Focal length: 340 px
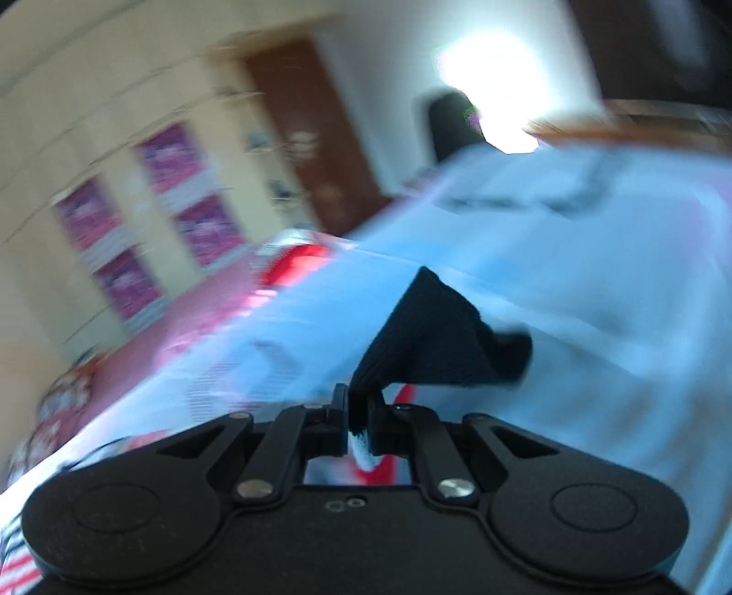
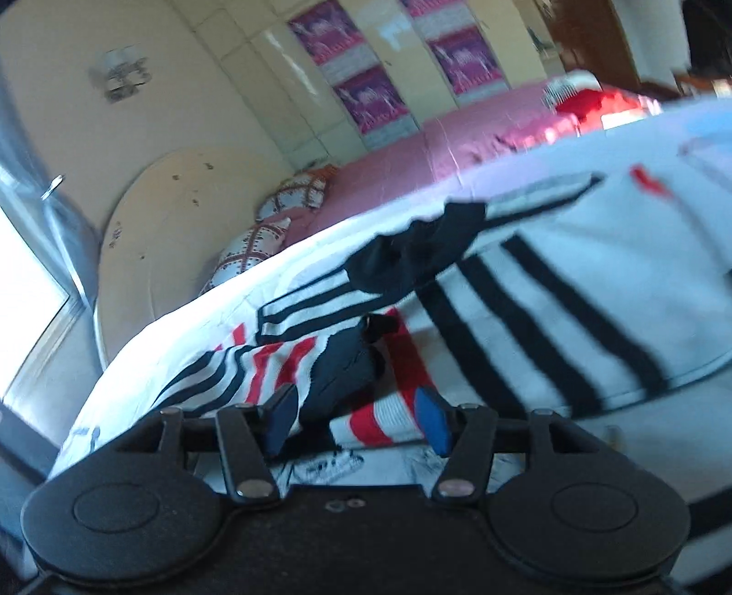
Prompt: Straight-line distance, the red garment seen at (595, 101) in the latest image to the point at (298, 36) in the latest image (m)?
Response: 2.1m.

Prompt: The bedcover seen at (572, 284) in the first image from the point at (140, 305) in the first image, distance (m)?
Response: 2.8m.

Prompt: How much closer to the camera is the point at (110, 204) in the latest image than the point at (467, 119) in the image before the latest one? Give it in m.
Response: 0.9m.

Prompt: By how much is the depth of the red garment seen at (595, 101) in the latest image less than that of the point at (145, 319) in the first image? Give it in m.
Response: 1.5m.

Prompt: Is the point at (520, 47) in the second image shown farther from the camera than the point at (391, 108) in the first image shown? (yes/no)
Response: No.

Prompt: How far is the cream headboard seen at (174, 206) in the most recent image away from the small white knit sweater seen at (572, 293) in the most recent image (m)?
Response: 1.6m.

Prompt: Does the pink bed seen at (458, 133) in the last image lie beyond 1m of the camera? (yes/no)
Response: Yes.

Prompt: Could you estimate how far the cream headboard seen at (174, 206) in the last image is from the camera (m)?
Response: 1.4m.

